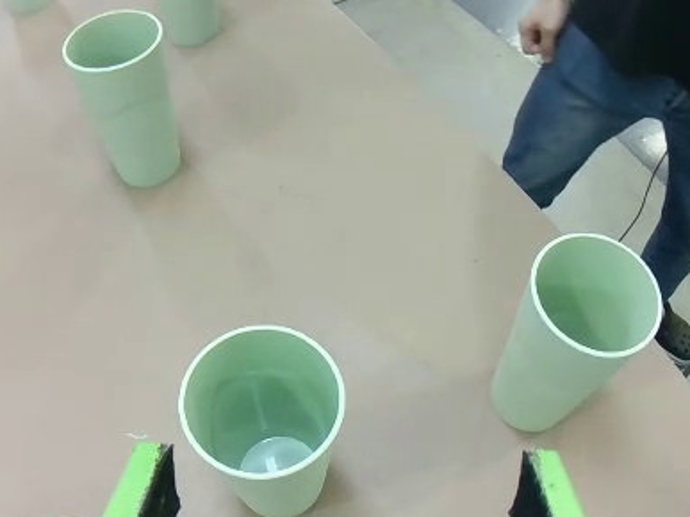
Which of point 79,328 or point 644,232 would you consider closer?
point 79,328

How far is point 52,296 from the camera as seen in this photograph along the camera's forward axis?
541mm

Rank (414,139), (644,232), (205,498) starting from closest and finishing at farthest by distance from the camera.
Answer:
(205,498), (414,139), (644,232)

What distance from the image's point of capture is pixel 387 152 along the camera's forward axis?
2.141ft

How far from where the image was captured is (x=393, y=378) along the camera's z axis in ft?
1.676

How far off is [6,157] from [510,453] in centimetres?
59.8

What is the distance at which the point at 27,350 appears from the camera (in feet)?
1.676

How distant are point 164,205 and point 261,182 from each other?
9.8 centimetres

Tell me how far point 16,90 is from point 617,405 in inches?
29.52

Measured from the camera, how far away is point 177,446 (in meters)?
0.472

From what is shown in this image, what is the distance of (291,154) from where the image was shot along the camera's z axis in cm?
64.6

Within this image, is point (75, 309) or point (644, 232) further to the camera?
point (644, 232)

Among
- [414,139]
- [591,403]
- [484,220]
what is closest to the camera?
[591,403]

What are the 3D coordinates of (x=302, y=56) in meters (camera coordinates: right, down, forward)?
(-0.049, -0.243, 0.738)

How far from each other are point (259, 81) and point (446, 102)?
4.778ft

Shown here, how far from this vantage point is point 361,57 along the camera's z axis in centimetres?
74.1

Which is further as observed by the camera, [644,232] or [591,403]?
[644,232]

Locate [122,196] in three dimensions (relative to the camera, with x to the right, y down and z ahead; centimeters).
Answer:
(-22.2, -6.2, 60.8)

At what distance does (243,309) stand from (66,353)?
0.527 ft

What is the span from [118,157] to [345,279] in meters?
0.246

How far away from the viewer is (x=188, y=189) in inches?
24.25

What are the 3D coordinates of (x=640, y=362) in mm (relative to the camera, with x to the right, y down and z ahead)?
(264, 91, 521)

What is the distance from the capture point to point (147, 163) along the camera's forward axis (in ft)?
1.934
